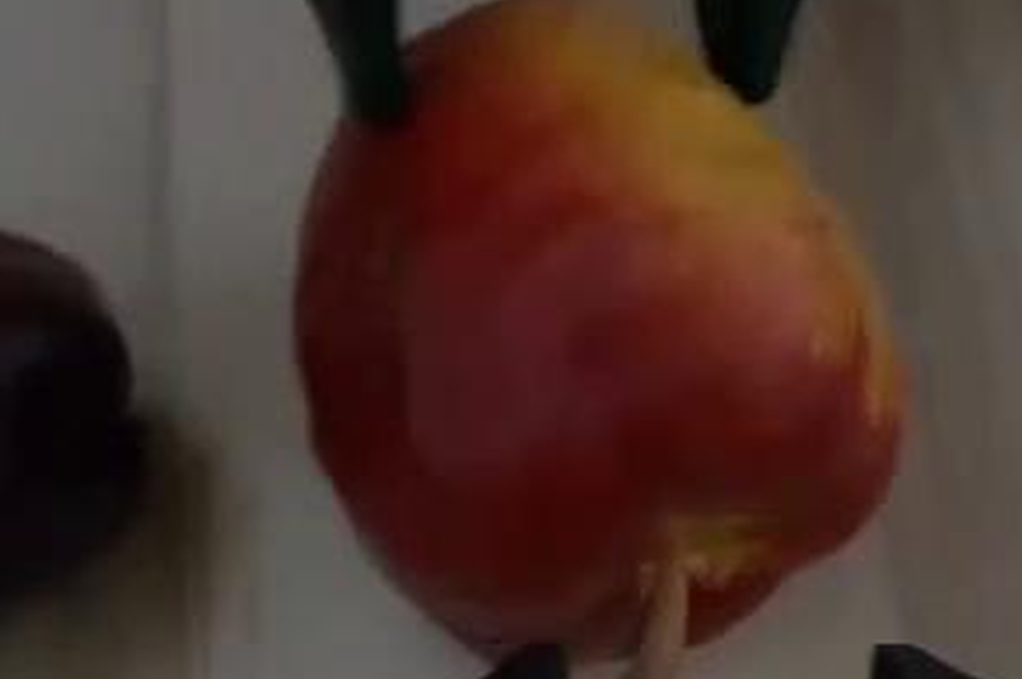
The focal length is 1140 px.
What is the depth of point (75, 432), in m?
0.15
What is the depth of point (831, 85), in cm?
21.5
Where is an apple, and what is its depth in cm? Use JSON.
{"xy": [600, 369], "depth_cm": 11.8}
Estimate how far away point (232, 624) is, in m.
0.18
